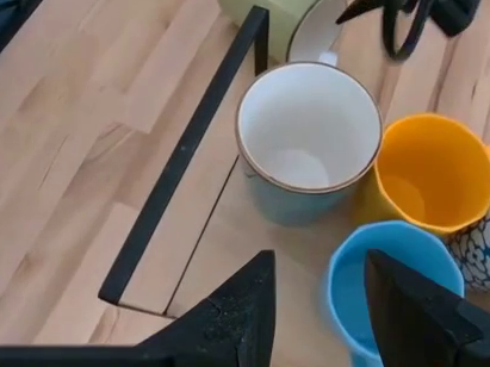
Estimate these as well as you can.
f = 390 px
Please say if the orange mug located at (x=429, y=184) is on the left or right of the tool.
right
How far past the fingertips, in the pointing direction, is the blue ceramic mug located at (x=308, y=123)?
184 millimetres
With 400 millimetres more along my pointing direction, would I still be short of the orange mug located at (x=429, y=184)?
no
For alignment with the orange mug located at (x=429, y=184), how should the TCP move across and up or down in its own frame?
right by 115 millimetres / down by 54 millimetres
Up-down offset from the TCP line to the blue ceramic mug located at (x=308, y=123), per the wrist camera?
up by 7 millimetres
